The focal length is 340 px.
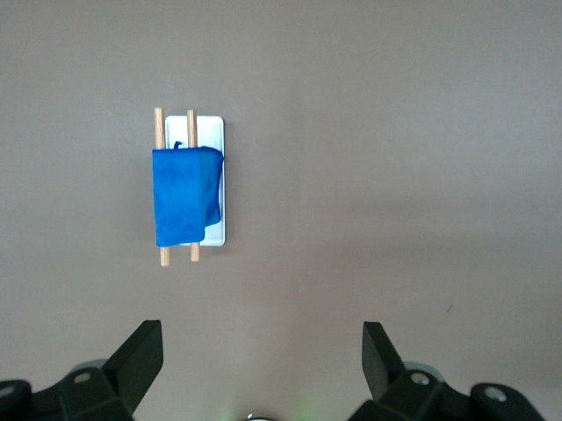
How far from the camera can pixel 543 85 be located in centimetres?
60.7

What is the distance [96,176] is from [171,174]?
22.9cm

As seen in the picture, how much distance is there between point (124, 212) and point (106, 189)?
2.17 inches

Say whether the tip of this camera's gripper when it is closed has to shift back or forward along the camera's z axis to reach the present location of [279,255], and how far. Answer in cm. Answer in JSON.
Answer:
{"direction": "forward", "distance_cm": 49.5}

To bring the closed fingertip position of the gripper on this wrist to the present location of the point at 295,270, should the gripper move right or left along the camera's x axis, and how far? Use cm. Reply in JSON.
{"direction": "right", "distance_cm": 3.3}

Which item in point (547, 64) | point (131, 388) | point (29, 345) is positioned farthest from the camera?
point (29, 345)

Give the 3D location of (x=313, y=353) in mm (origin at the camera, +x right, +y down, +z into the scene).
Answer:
(61, 282, 688)

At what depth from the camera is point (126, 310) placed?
2.233ft

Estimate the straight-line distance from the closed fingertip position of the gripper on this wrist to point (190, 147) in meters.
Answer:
0.42

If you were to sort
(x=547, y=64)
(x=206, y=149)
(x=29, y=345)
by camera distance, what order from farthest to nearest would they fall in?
(x=29, y=345) > (x=547, y=64) > (x=206, y=149)

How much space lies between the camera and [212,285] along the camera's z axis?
671mm

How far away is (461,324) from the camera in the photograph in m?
0.67

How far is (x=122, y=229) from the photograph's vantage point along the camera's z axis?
2.155 ft

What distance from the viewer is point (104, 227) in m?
0.66

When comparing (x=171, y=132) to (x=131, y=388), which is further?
(x=171, y=132)

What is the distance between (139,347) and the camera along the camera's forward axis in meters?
0.13

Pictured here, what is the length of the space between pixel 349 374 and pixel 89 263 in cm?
56.8

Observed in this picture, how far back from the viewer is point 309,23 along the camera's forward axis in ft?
1.96

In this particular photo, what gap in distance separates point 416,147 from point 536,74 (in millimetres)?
245

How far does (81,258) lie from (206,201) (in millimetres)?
302

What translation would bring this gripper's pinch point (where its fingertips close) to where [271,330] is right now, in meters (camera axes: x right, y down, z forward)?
(-0.014, 0.171, 0.518)

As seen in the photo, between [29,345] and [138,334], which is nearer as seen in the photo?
[138,334]

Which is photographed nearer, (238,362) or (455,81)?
(455,81)

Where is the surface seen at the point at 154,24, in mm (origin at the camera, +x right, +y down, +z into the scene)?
(-229, -339, 601)

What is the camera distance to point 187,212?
534mm

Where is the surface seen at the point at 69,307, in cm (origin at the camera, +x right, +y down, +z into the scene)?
(-43.2, 18.8, 68.1)

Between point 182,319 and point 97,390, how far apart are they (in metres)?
0.62
